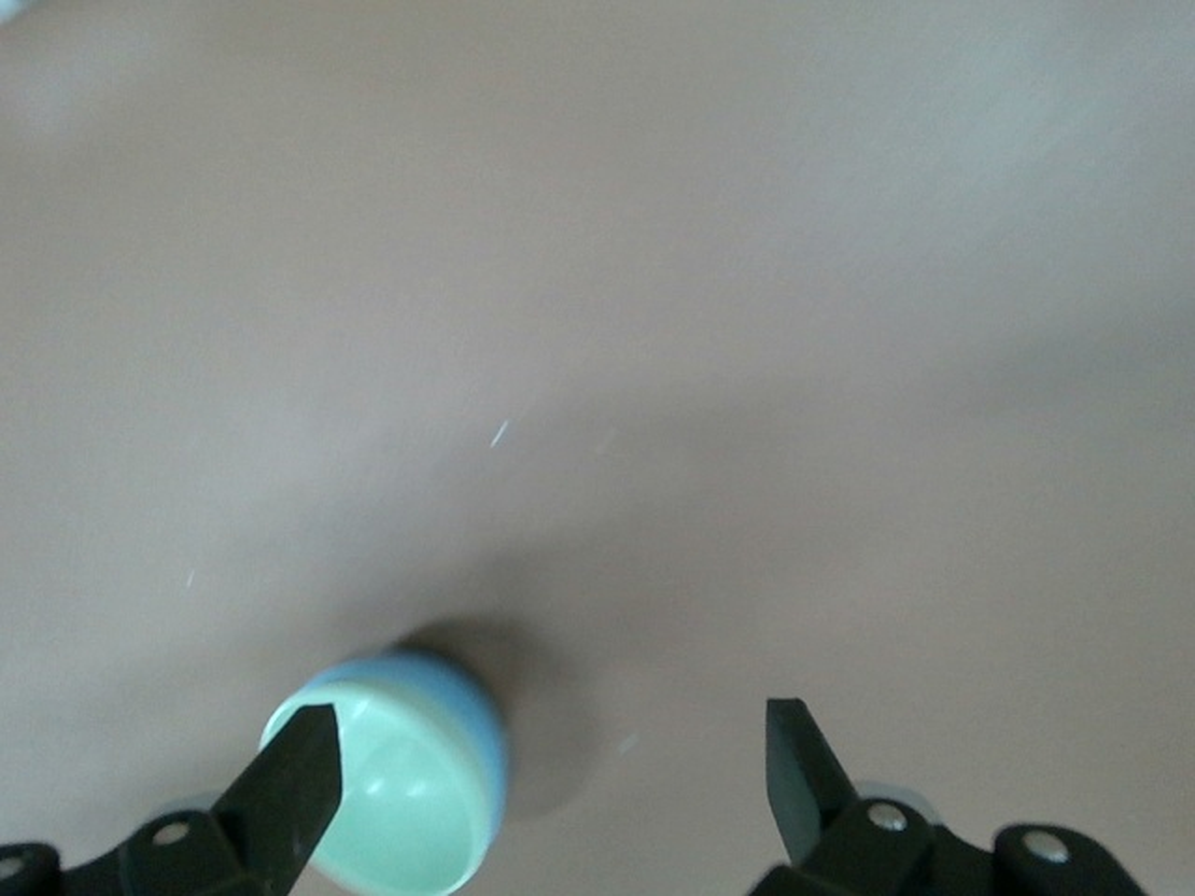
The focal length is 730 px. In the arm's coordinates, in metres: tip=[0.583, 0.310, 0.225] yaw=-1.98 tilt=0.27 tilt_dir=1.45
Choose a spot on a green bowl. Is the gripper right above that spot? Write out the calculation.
Green bowl: pixel (404, 814)
Going straight down, the gripper lands at: (687, 484)
Offset right in the picture: about -0.143 m
Offset up in the picture: about -0.175 m
Picture right, in the arm's axes = (cos(yaw), sin(yaw)) = (cos(-1.98), sin(-1.98)) = (-0.398, -0.917)
Picture up, in the arm's axes = (-sin(yaw), cos(yaw)) = (0.917, -0.398)
Move = offset right * picture right + offset up * picture up = -0.143 * (-0.398, -0.917) + (-0.175) * (0.917, -0.398) = (-0.104, 0.201) m
Target = tip + move = (0.583, 0.310) + (-0.104, 0.201) = (0.479, 0.511) m
Distance to move = sqrt((-0.104)^2 + 0.201^2) = 0.226 m
Lined up (within 0.02 m)? 0.226 >= 0.02, so no
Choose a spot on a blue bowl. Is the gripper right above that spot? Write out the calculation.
Blue bowl: pixel (475, 738)
Going straight down, the gripper lands at: (687, 484)
Offset right in the picture: about -0.104 m
Offset up in the picture: about -0.130 m
Picture right, in the arm's axes = (cos(yaw), sin(yaw)) = (cos(-1.98), sin(-1.98)) = (-0.398, -0.917)
Picture up, in the arm's axes = (-sin(yaw), cos(yaw)) = (0.917, -0.398)
Move = offset right * picture right + offset up * picture up = -0.104 * (-0.398, -0.917) + (-0.130) * (0.917, -0.398) = (-0.078, 0.147) m
Target = tip + move = (0.583, 0.310) + (-0.078, 0.147) = (0.505, 0.457) m
Distance to move = sqrt((-0.078)^2 + 0.147^2) = 0.166 m
Lined up (within 0.02 m)? 0.166 >= 0.02, so no
